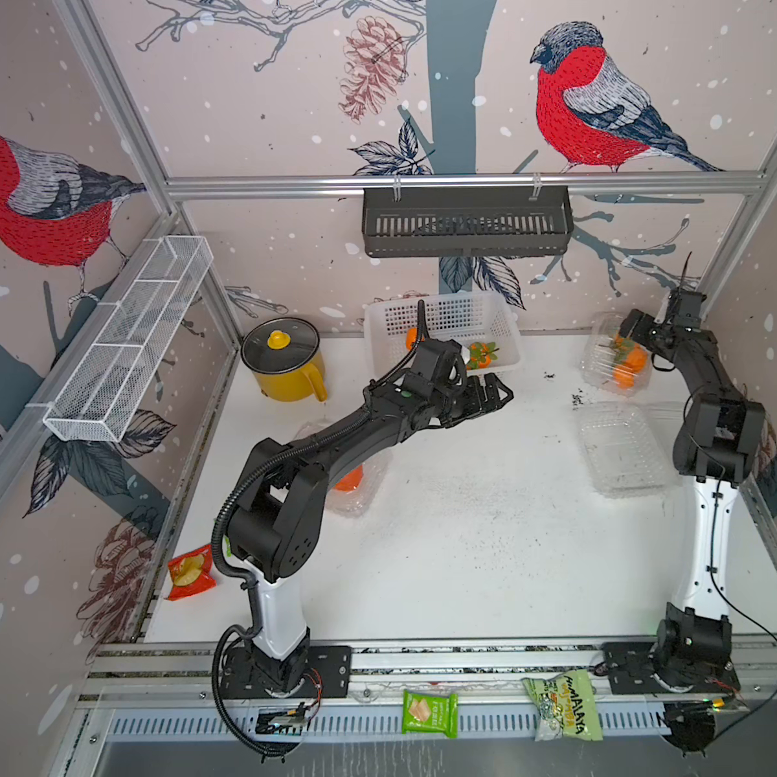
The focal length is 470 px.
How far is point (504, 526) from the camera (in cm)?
90.5
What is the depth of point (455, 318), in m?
1.212
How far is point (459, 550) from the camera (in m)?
0.879
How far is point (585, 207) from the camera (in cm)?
101.4
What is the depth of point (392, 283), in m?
1.168
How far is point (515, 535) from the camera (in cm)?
89.4
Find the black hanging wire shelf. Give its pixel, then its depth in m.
(397, 221), 0.957 m
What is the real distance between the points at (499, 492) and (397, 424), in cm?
39.3
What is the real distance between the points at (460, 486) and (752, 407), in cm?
52.6
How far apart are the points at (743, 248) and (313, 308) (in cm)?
102.0
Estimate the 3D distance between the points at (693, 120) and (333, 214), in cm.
73.0
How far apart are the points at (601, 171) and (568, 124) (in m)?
0.120
